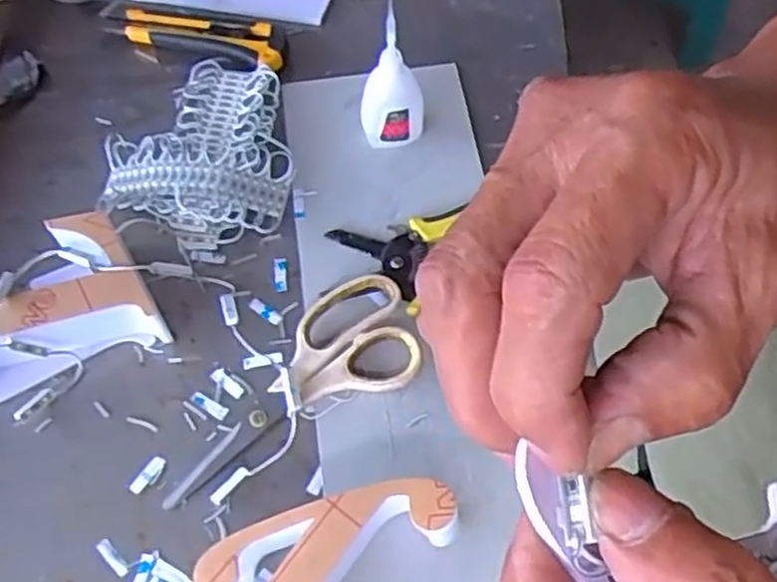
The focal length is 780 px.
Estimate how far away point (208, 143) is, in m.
0.552
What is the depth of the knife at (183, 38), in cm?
62.9
